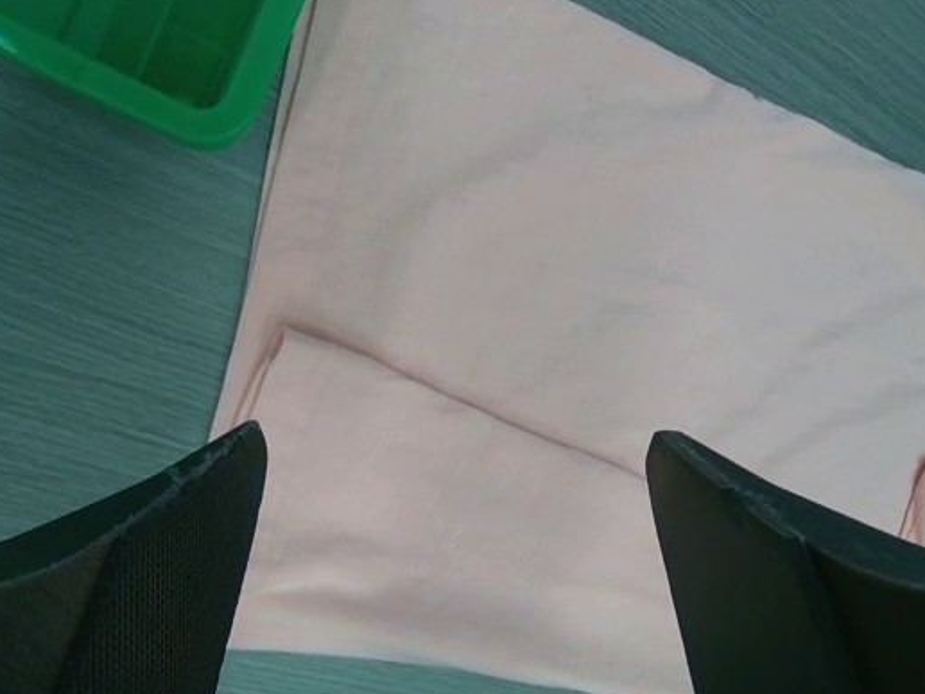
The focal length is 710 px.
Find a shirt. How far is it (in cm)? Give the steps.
Pixel: (587, 275)
Edge pixels: (577, 689), (709, 74)
Apparent span = sqrt((709 - 577)^2 + (689 - 74)^2) = 629 px
Actual span: about 32.8 cm
Depth = focal length * actual span / apparent span = 710 * 32.8 / 629 = 37.0 cm
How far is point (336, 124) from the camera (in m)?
0.30
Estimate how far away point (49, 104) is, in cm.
26.0
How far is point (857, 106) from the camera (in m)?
0.40
